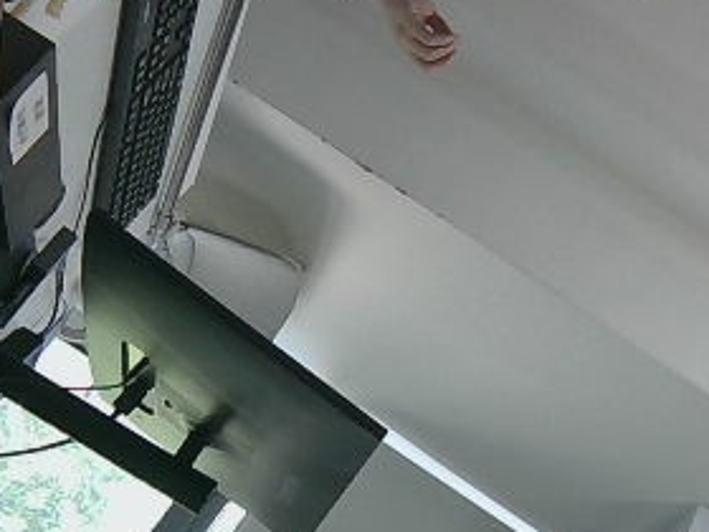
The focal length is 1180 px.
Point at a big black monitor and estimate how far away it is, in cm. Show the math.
Location: (229, 406)
Edge pixels: (85, 295), (341, 490)
Size in pixels = √((341 − 85)² + (490 − 295)²) = 322 px
Physical size ≈ 31.0 cm
Distance from the camera = focal length × physical size ÷ size in pixels = 1180 × 31.0 ÷ 322 = 113.6 cm
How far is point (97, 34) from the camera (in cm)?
115.0
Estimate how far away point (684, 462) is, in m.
2.535
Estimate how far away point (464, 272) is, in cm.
244.2
